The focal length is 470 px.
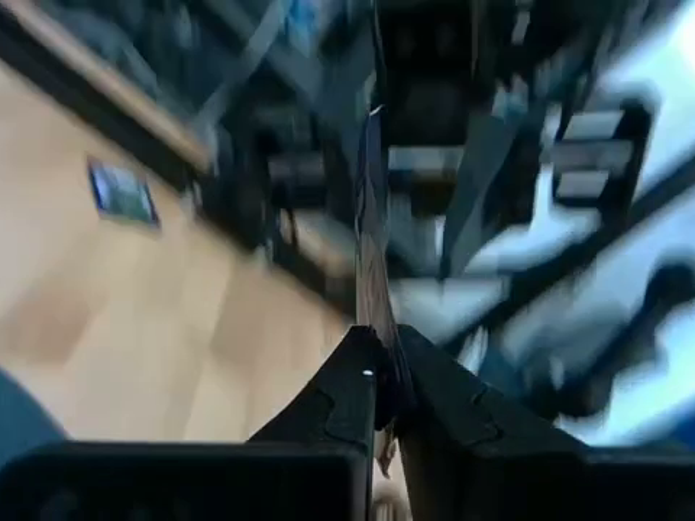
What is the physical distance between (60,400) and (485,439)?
289 mm

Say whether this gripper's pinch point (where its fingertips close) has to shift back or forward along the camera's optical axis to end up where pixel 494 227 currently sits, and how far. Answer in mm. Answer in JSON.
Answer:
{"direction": "forward", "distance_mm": 110}

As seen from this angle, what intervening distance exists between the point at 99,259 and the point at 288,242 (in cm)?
26.2

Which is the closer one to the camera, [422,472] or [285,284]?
[422,472]

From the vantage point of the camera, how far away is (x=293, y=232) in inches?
24.30

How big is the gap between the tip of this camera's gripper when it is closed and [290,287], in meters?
0.477

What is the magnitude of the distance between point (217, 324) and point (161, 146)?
24.2 centimetres

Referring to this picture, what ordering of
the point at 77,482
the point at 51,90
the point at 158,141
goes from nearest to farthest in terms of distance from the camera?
the point at 77,482, the point at 51,90, the point at 158,141

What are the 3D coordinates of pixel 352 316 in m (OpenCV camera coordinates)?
(0.006, 0.077, 0.652)

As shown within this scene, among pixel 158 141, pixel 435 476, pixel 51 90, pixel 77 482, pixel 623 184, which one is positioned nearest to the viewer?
pixel 77 482

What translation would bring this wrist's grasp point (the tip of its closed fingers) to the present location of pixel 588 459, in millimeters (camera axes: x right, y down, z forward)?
(14, -5, -74)

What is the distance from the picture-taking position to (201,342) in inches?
15.63

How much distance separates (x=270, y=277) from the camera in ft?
1.836

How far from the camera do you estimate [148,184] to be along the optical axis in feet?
1.637

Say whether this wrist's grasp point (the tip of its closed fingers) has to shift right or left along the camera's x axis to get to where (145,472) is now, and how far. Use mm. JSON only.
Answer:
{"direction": "left", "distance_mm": 19}

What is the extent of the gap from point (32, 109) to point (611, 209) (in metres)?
0.489

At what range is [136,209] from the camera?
0.452m

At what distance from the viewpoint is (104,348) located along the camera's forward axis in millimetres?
317

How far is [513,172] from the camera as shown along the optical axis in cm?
21.4

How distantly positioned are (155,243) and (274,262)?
0.584 ft

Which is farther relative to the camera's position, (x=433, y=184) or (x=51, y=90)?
(x=51, y=90)

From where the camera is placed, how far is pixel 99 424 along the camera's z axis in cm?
27.8

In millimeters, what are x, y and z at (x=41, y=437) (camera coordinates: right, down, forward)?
(-169, 98, 246)

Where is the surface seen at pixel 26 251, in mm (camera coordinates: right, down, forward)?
(-230, -7, 321)

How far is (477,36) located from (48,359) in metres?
0.301

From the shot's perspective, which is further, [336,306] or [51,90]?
[336,306]

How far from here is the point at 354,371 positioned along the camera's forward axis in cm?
8.0
